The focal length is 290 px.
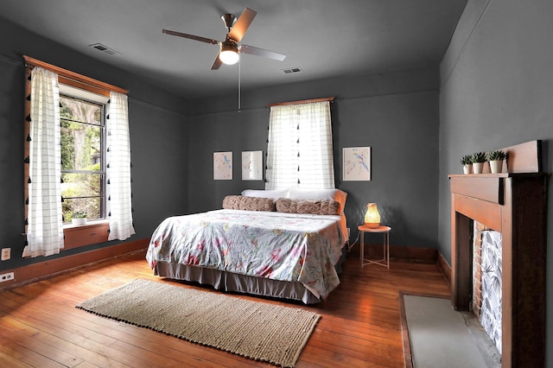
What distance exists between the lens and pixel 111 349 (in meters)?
1.94

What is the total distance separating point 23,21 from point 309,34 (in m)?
2.97

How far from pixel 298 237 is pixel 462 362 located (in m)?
1.42

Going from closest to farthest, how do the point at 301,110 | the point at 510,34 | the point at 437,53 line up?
the point at 510,34, the point at 437,53, the point at 301,110

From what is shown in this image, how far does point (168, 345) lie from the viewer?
200 cm

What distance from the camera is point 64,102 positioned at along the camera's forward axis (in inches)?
146

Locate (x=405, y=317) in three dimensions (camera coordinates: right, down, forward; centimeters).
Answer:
(107, 111, 237)

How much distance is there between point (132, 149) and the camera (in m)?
4.46

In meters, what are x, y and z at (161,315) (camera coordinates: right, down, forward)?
(-0.97, 1.11, 2.41)

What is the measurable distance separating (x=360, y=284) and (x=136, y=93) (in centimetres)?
428

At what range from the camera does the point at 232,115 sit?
5.28m

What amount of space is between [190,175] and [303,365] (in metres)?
4.53

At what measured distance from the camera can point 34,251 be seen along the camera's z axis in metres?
3.13

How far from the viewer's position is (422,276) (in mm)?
3389

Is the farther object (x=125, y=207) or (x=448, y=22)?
(x=125, y=207)

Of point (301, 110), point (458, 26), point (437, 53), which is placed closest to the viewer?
point (458, 26)

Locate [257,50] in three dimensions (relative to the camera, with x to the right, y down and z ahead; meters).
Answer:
(-0.19, -1.32, 2.82)

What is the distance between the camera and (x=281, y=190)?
4613 mm

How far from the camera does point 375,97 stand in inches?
169

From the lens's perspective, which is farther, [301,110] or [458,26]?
[301,110]

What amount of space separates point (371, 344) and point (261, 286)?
1170 millimetres

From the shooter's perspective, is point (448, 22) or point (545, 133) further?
point (448, 22)

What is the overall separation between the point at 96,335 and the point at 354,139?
3889mm
